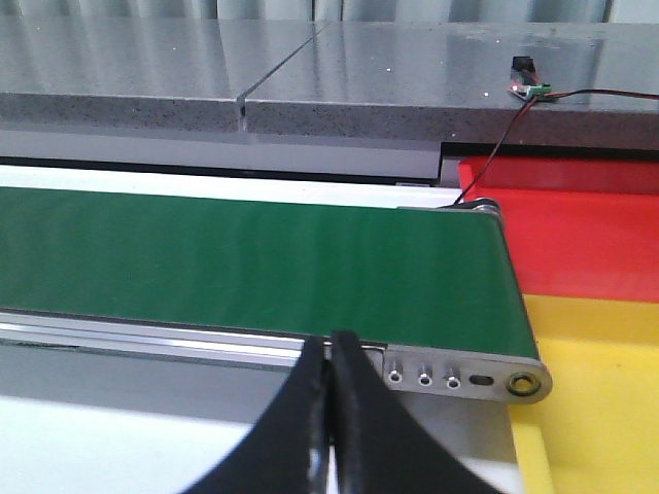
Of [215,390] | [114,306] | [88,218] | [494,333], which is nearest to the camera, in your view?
[494,333]

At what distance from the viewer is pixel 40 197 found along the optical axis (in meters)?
0.408

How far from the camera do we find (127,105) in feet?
1.885

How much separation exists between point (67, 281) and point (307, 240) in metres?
0.149

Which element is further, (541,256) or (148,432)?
(541,256)

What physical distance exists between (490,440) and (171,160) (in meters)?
0.482

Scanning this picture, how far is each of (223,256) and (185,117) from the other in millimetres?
297

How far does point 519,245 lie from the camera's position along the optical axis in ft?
1.494

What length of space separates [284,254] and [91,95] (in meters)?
0.386

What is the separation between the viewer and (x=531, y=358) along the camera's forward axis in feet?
0.796

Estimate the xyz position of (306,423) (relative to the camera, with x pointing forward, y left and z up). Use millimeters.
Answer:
(77, 4, -29)

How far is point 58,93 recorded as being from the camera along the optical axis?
585mm

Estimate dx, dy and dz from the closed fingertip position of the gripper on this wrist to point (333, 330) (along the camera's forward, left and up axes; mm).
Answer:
(147, 0, -18)

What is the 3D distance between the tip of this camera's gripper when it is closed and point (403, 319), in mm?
158

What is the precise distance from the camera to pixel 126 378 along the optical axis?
0.330 m

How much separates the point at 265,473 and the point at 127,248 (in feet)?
0.998

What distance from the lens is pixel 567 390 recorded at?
309 mm

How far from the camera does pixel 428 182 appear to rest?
0.577 m

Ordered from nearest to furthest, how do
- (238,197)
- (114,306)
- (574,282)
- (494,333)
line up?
(494,333)
(114,306)
(574,282)
(238,197)

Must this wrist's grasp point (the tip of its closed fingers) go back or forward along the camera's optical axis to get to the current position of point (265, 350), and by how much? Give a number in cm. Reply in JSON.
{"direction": "forward", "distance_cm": 14.9}

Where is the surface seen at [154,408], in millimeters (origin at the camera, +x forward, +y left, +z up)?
(309, 108, -105)

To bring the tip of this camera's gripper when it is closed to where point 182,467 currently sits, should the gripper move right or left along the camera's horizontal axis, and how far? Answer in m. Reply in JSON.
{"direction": "left", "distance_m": 0.082}

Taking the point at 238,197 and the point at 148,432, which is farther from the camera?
the point at 238,197

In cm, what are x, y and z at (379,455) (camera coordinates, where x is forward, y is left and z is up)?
(6.8, -0.6, -3.0)

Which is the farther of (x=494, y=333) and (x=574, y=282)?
(x=574, y=282)

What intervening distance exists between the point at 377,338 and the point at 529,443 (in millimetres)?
89

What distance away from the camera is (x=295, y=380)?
91 mm
